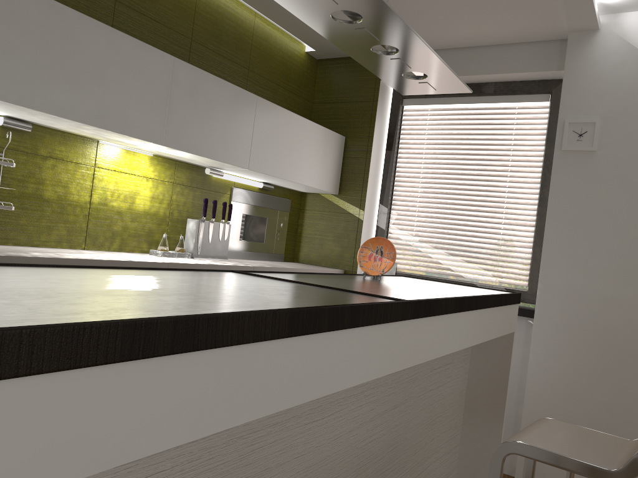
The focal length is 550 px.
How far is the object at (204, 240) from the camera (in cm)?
328.5
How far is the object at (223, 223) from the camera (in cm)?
331.7
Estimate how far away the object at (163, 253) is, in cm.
298.8
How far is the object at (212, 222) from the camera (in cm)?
324.1
